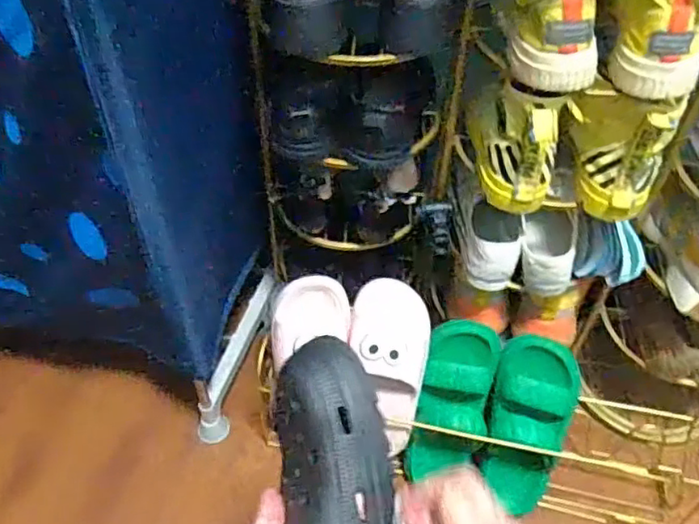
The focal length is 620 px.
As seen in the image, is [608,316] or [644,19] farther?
[608,316]

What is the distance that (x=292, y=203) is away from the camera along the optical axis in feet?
2.794

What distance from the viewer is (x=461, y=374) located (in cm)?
88.2

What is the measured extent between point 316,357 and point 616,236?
51.4 cm

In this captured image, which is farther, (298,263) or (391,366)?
(298,263)

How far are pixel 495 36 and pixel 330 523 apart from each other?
1.691 ft

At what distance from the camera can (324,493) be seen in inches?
16.86

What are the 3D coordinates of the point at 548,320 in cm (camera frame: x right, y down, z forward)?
(27.4, 8.1, 85.8)

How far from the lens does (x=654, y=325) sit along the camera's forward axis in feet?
2.979

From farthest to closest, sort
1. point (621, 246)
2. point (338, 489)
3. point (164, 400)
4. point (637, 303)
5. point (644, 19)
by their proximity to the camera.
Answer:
1. point (164, 400)
2. point (637, 303)
3. point (621, 246)
4. point (644, 19)
5. point (338, 489)

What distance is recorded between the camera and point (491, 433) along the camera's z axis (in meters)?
0.873

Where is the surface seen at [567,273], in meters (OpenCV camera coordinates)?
(0.270, 0.014, 0.771)

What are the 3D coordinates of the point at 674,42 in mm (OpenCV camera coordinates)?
(288, -195, 546)

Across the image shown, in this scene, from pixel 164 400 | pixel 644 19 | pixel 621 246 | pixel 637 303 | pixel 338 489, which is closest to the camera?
pixel 338 489

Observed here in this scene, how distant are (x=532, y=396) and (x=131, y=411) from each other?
25.84 inches

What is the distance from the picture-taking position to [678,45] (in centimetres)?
54.7

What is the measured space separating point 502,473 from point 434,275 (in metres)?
0.301

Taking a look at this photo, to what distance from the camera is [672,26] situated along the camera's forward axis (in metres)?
0.547

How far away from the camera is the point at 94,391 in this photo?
1.088 meters

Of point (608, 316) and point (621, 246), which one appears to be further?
point (608, 316)

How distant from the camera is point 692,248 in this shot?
30.40 inches

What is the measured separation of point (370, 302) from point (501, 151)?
295 millimetres

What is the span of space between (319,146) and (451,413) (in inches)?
16.18
